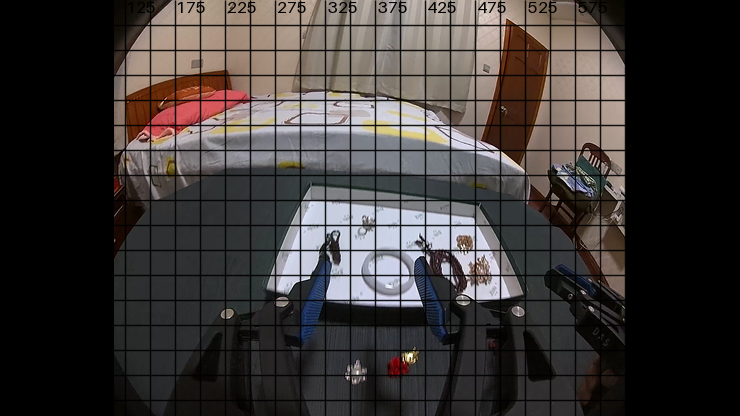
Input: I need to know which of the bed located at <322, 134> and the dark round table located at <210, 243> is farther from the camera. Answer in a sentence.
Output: Of the bed located at <322, 134> and the dark round table located at <210, 243>, the one with the larger depth is the bed.
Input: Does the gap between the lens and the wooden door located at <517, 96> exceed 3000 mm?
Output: no
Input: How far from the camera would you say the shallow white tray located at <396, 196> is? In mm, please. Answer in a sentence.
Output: The camera sees the shallow white tray located at <396, 196> at a depth of 340 mm.
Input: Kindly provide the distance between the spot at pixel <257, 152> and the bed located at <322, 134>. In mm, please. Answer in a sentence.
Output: A string stretched from the spot at pixel <257, 152> to the bed located at <322, 134> would measure 199 mm.
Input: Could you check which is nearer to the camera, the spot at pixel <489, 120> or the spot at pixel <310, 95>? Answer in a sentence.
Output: Between the spot at pixel <489, 120> and the spot at pixel <310, 95>, the one that comes first in depth is the spot at pixel <310, 95>.
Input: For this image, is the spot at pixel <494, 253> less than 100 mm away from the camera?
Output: no
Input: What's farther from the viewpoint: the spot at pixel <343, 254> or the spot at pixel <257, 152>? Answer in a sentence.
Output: Checking the spot at pixel <343, 254> against the spot at pixel <257, 152>, the farther from the camera turns out to be the spot at pixel <257, 152>.
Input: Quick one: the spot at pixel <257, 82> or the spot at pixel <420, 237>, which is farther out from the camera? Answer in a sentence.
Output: Of the spot at pixel <420, 237> and the spot at pixel <257, 82>, the more distant from the viewpoint is the spot at pixel <257, 82>.
